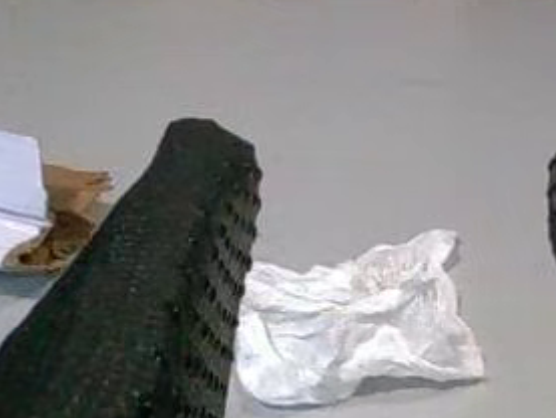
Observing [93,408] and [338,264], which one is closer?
[93,408]

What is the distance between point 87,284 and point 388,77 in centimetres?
42.2

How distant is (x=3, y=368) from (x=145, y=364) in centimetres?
1.1

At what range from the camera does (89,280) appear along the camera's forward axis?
7.1 cm

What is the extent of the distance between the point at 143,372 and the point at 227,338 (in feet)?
0.077

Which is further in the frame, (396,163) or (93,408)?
(396,163)

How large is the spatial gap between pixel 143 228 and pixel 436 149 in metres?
0.326

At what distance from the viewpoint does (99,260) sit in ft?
0.238

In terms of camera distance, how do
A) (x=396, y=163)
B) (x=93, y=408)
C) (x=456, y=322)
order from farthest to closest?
1. (x=396, y=163)
2. (x=456, y=322)
3. (x=93, y=408)

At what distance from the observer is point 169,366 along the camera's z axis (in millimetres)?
67

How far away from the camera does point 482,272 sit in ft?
0.963

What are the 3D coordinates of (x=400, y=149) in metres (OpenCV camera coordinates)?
(0.060, -0.029, 0.391)

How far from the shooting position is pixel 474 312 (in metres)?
0.275

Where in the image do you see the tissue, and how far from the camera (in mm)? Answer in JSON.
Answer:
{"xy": [362, 324], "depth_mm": 267}

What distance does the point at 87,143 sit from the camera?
42.0 cm

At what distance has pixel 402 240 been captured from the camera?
31.7 centimetres

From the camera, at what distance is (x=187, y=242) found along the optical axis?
0.074 metres

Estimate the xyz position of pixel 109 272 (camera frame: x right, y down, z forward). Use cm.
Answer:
(-1.4, 0.5, 7.1)
